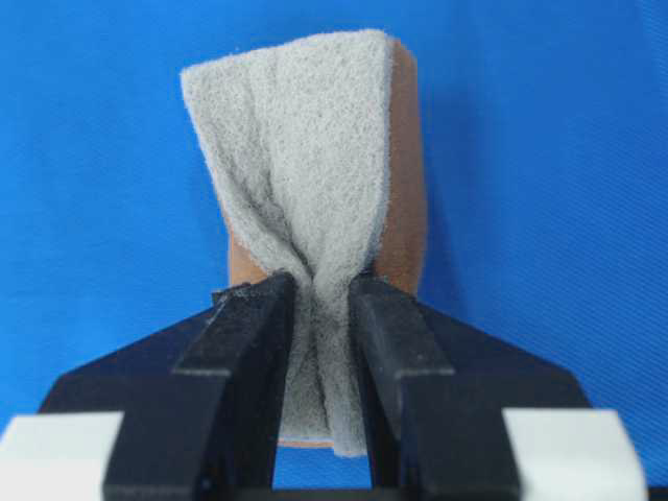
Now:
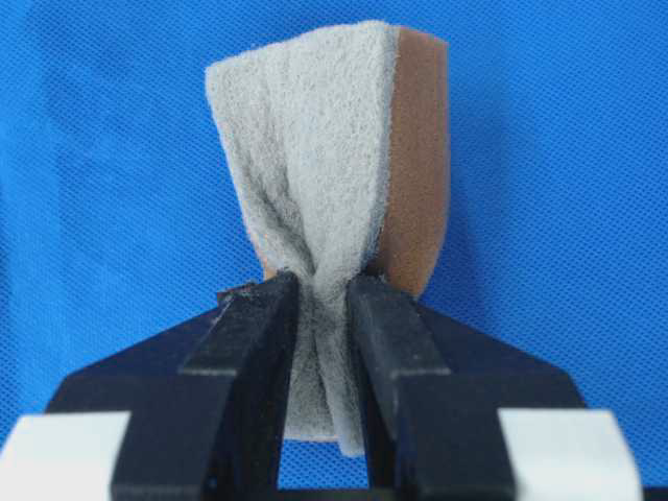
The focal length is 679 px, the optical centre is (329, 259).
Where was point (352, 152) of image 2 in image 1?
moved
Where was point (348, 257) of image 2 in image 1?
moved
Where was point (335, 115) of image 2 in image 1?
moved
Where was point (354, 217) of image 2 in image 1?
moved
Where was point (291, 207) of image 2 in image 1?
moved
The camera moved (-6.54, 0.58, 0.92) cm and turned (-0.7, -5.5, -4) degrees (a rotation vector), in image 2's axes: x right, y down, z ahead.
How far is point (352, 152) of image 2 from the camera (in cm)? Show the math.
Same point in image 1: it moved, so can't triangulate
Estimated depth ≈ 15.4 cm
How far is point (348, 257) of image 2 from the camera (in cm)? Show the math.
Same point in image 1: it moved, so can't triangulate
Estimated depth ≈ 15.5 cm
